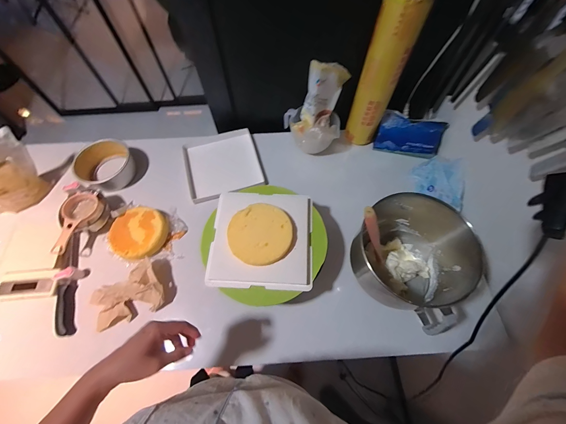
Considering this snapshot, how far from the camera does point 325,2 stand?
28.34 inches

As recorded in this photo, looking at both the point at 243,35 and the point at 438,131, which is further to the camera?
the point at 438,131

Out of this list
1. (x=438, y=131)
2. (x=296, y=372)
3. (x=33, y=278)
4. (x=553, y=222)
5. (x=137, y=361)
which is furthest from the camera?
(x=296, y=372)

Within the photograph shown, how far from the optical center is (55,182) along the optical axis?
782mm

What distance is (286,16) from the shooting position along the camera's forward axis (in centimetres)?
70.6

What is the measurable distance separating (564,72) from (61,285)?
3.781 ft

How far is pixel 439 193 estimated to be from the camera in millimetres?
719

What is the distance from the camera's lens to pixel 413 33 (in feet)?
1.785

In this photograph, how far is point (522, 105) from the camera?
1.737 ft

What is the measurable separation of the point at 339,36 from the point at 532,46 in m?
0.492

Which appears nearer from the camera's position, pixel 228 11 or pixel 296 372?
pixel 228 11

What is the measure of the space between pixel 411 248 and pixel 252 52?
2.318 ft

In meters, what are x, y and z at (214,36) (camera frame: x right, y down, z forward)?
(-0.172, -0.441, 0.627)

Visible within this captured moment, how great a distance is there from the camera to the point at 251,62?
2.424ft

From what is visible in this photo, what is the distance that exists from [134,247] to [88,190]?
232mm

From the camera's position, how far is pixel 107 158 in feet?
2.694

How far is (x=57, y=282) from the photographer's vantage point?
62.5cm

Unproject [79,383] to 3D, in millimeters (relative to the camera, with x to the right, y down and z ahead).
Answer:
(-271, 228, 333)

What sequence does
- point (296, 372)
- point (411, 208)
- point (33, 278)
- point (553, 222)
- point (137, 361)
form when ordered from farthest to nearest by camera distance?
point (296, 372) > point (33, 278) > point (411, 208) > point (137, 361) > point (553, 222)

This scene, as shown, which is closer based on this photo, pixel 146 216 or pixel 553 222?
pixel 553 222

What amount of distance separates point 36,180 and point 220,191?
1.724ft

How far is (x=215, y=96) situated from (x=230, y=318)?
64.2 centimetres

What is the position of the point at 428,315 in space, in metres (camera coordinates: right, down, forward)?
(0.324, 0.230, 0.556)
